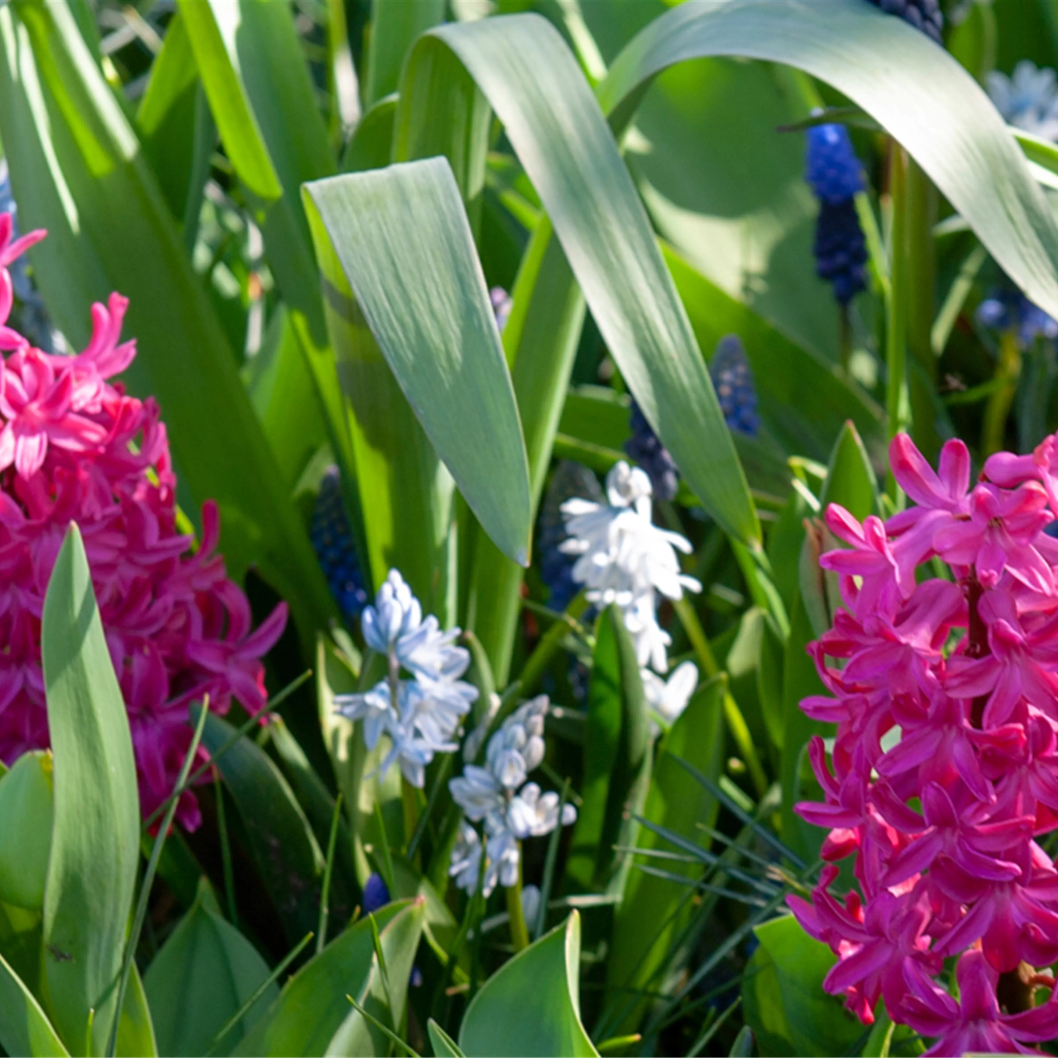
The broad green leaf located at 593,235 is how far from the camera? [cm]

about 44.3 centimeters

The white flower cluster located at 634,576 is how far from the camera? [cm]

about 48.3 centimeters

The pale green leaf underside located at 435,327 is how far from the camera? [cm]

about 42.5 centimeters

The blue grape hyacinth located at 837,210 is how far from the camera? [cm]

about 65.0 centimeters

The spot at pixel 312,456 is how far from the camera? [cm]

about 64.0 centimeters

